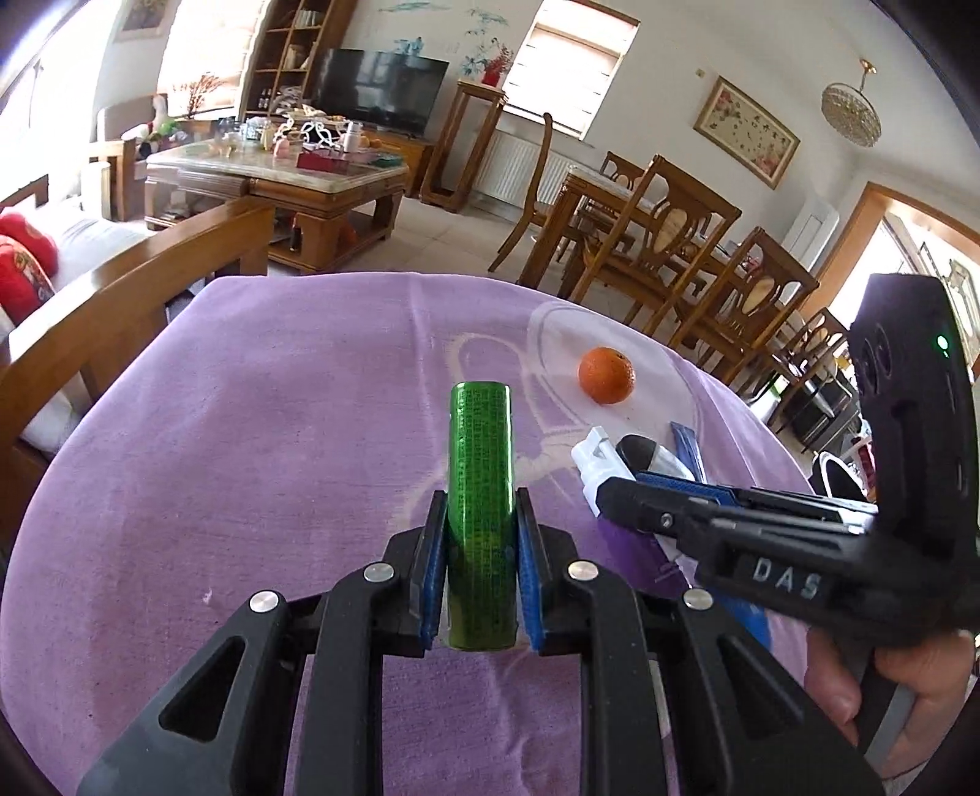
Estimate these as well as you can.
[request] Would the green gum pack near (479, 509) make it through a 1.8 inches-wide passage?
[reply] Yep.
[request] From the camera's point of view, which is nearer: the purple tablecloth near (245, 466) or the green gum pack near (479, 509)? Reply in plain English.
[reply] Pretty sure it's the green gum pack.
